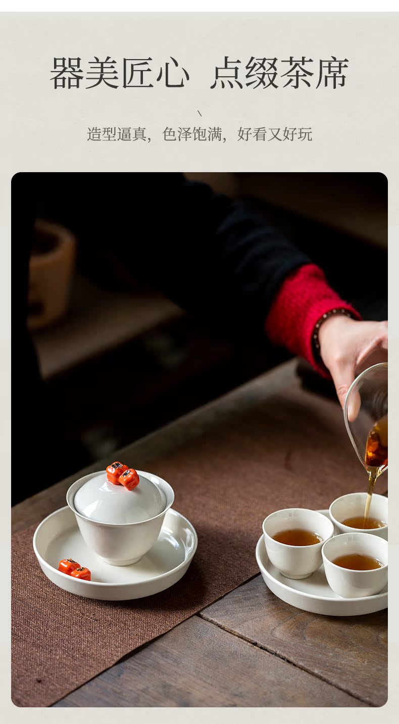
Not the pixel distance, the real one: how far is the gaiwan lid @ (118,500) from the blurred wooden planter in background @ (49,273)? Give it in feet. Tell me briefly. Looks like 3.2 feet.
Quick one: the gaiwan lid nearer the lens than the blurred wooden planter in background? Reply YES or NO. YES
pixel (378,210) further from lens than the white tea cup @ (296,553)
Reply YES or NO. YES
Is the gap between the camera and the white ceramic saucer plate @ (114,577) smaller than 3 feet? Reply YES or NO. NO
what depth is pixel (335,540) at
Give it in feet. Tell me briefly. 3.6 feet, roughly.
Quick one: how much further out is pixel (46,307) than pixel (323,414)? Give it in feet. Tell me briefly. About 2.1 feet further away.
